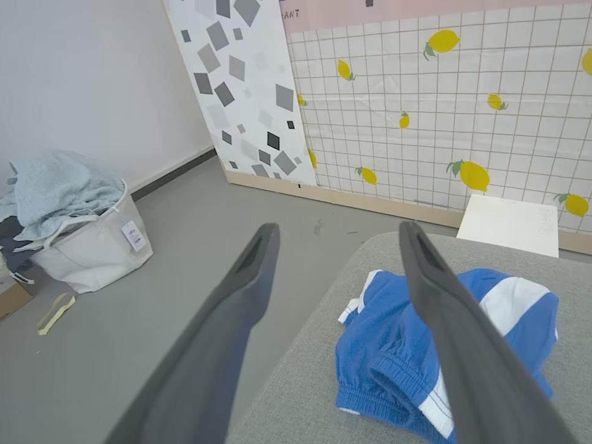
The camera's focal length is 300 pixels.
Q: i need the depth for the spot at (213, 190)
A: 62.6 in
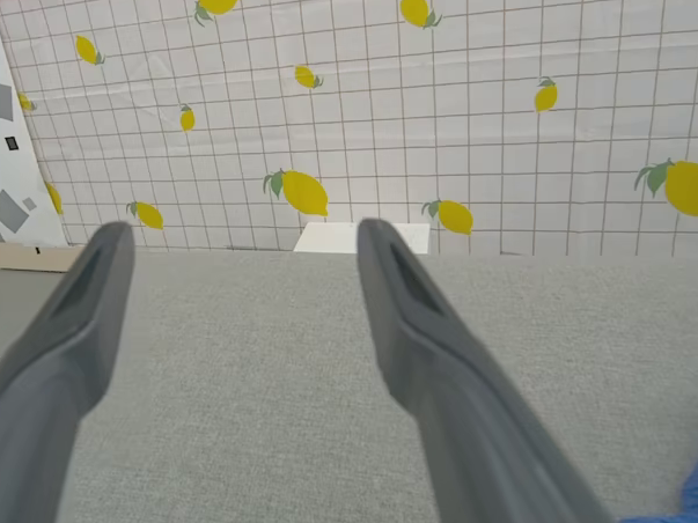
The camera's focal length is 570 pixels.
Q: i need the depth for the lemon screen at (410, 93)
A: 37.0 in
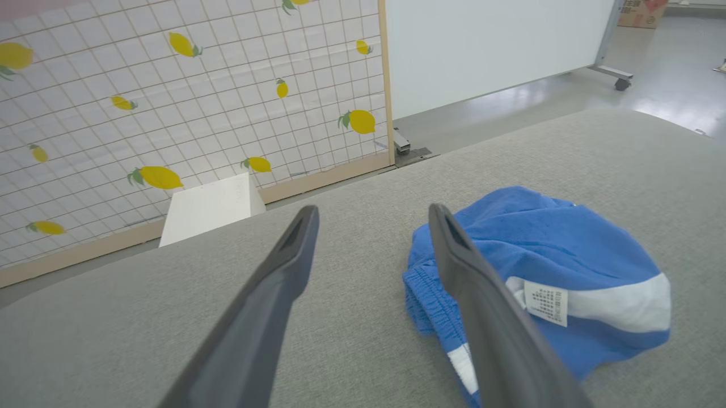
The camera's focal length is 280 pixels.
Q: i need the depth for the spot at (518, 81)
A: 47.3 in
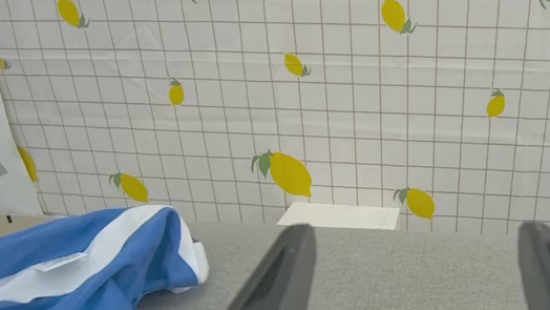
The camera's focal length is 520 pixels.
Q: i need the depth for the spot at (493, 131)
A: 34.8 in
